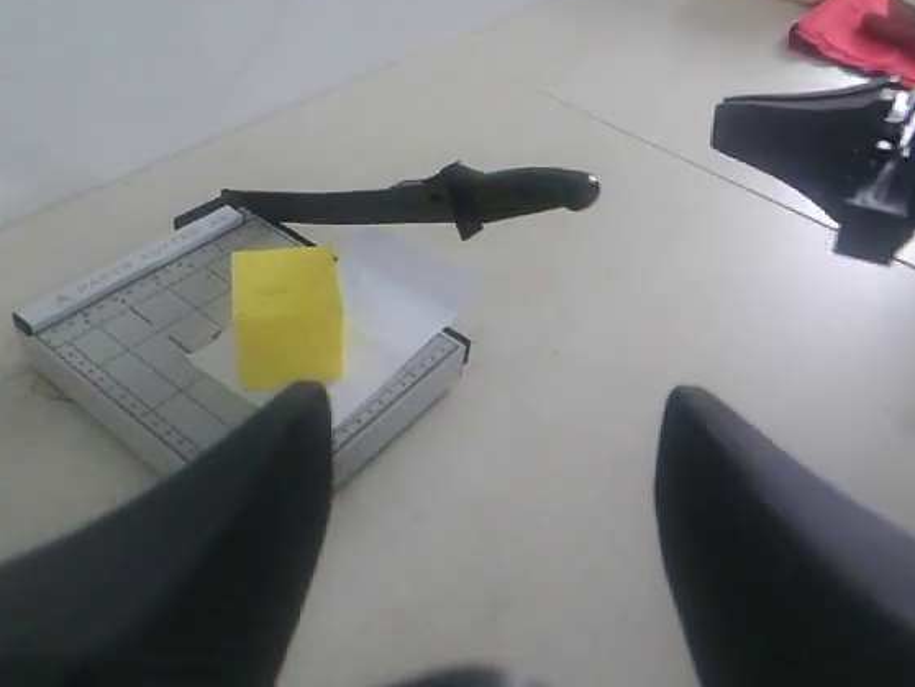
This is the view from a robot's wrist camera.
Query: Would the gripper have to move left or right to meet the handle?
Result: Right.
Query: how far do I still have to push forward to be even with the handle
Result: Approx. 31.8 cm.
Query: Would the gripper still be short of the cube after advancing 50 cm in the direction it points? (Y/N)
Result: N.
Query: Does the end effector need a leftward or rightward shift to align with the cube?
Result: Left.
